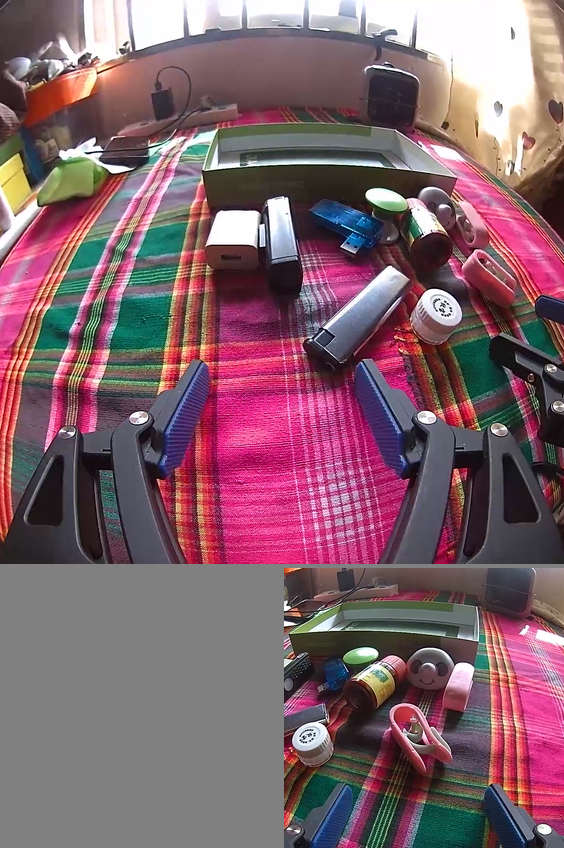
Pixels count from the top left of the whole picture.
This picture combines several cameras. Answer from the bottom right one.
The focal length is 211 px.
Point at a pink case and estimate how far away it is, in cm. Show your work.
Pixel: (459, 687)
Edge pixels: (447, 683), (471, 689)
Size in the image = √((471 - 447)² + (689 - 683)²) = 25 px
Actual size ≈ 1.9 cm
Distance from the camera = focal length × actual size / size in the image = 211 × 1.9 / 25 = 16.0 cm
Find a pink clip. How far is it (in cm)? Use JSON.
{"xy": [418, 737], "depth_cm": 13.1}
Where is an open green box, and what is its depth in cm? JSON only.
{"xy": [384, 636], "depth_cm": 20.5}
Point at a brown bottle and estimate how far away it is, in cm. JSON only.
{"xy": [375, 687], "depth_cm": 15.2}
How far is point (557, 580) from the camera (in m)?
0.39
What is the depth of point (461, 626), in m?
0.30
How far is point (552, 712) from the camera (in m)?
0.17
